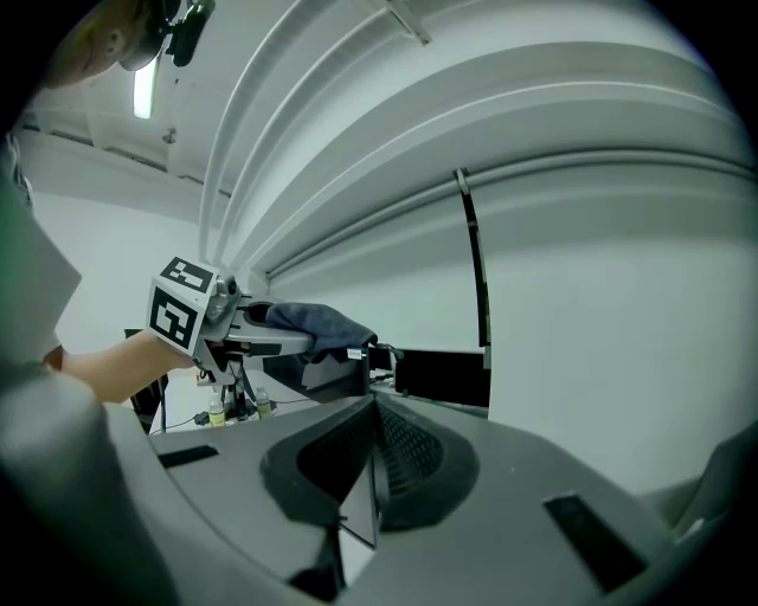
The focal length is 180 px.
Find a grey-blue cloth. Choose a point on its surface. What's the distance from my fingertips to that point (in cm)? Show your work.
Where the fingertips would meet: at (368, 389), depth ≈ 10.7 cm
Grey-blue cloth: at (333, 329), depth ≈ 21.1 cm
Forward = object depth - fingertip depth = 21.1 - 10.7 = 10.4 cm
Right of the fingertips ≈ -4.8 cm
Down from the fingertips ≈ -2.4 cm
Straight-line distance = √(forward² + right² + down²) = √(10.4² + (-4.8)² + (-2.4)²) = 11.7 cm
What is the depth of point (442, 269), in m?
0.574
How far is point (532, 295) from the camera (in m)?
0.395
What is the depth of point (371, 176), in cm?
57.3
